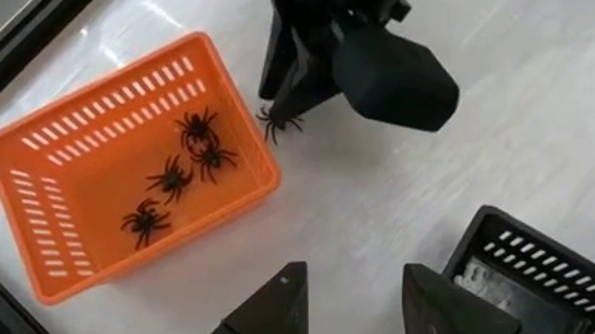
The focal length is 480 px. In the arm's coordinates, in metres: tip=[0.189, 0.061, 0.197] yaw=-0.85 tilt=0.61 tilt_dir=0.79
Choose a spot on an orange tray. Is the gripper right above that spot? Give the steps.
Orange tray: at (73, 159)
Spot straight below the gripper: (344, 311)
Gap right in the image ≈ -0.186 m
Gap up in the image ≈ 0.102 m
Image right, in the arm's axes = (cos(yaw), sin(yaw)) = (cos(-0.85), sin(-0.85)) = (0.660, -0.751)
Image up, in the arm's axes = (-sin(yaw), cos(yaw)) = (0.751, 0.660)
Move = gap right × image right + gap up × image up = -0.186 × (0.660, -0.751) + 0.102 × (0.751, 0.660) = (-0.046, 0.207) m
Target = tip + move = (0.189, 0.061) + (-0.046, 0.207) = (0.143, 0.268) m
Length of the move = √((-0.046)² + 0.207²) = 0.212 m
Lined up (within 0.02 m)? 0.212 ≥ 0.02, so no
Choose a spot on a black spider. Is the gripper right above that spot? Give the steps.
Black spider: at (141, 220)
Spot straight below the gripper: (344, 311)
Gap right in the image ≈ -0.136 m
Gap up in the image ≈ 0.060 m
Image right, in the arm's axes = (cos(yaw), sin(yaw)) = (cos(-0.85), sin(-0.85)) = (0.660, -0.751)
Image up, in the arm's axes = (-sin(yaw), cos(yaw)) = (0.751, 0.660)
Move = gap right × image right + gap up × image up = -0.136 × (0.660, -0.751) + 0.060 × (0.751, 0.660) = (-0.045, 0.142) m
Target = tip + move = (0.189, 0.061) + (-0.045, 0.142) = (0.144, 0.203) m
Length of the move = √((-0.045)² + 0.142²) = 0.149 m
Lined up (within 0.02 m)? 0.149 ≥ 0.02, so no
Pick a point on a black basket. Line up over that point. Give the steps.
Black basket: at (573, 305)
Spot straight below the gripper: (344, 311)
Gap right in the image ≈ 0.139 m
Gap up in the image ≈ 0.003 m
Image right, in the arm's axes = (cos(yaw), sin(yaw)) = (cos(-0.85), sin(-0.85)) = (0.660, -0.751)
Image up, in the arm's axes = (-sin(yaw), cos(yaw)) = (0.751, 0.660)
Move = gap right × image right + gap up × image up = 0.139 × (0.660, -0.751) + 0.003 × (0.751, 0.660) = (0.094, -0.102) m
Target = tip + move = (0.189, 0.061) + (0.094, -0.102) = (0.283, -0.041) m
Length of the move = √(0.094² + (-0.102)²) = 0.139 m
Already lined up (within 0.02 m)? 0.139 ≥ 0.02, so no
